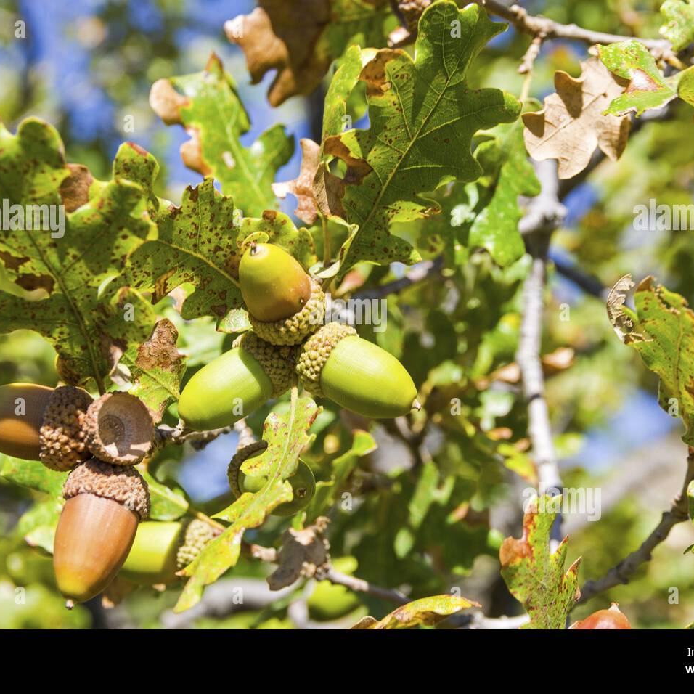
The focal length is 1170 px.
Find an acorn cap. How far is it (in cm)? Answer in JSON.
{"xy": [110, 486], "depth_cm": 24.8}
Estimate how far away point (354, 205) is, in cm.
27.4
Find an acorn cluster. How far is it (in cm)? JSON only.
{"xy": [293, 352], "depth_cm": 26.3}
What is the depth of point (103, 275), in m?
0.248
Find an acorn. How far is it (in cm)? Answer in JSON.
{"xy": [96, 527], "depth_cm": 24.3}
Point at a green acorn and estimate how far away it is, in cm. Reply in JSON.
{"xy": [356, 373], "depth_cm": 25.0}
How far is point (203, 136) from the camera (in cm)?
33.6
